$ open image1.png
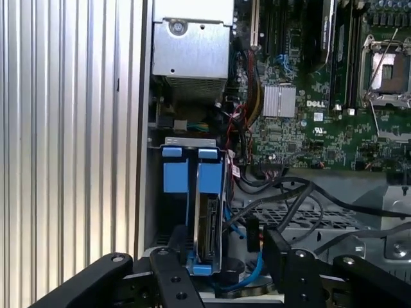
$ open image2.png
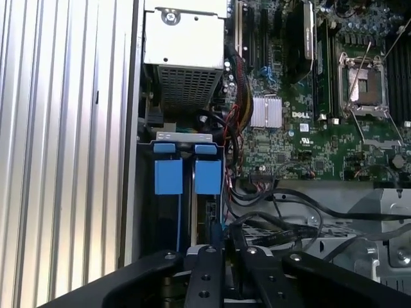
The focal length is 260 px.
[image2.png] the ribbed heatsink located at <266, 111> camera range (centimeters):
34.6
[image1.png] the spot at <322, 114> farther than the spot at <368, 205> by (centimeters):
5.2
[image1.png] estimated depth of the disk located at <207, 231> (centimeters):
23.1
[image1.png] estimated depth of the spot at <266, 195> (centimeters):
36.5
